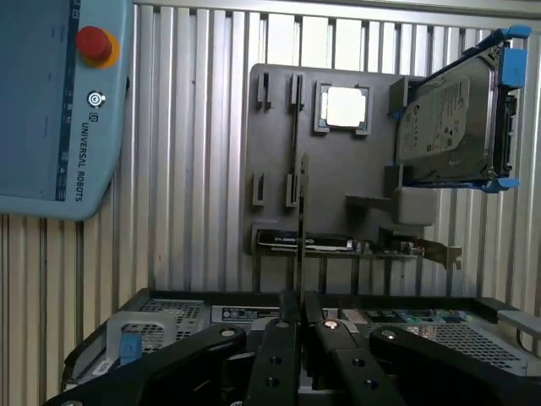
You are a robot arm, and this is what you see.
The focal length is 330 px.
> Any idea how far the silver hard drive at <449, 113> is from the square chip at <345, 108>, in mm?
That's roughly 112 millimeters.
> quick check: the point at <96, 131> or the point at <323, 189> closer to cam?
Going with the point at <96, 131>.
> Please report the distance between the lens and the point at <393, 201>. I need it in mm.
It's about 260 millimeters away.
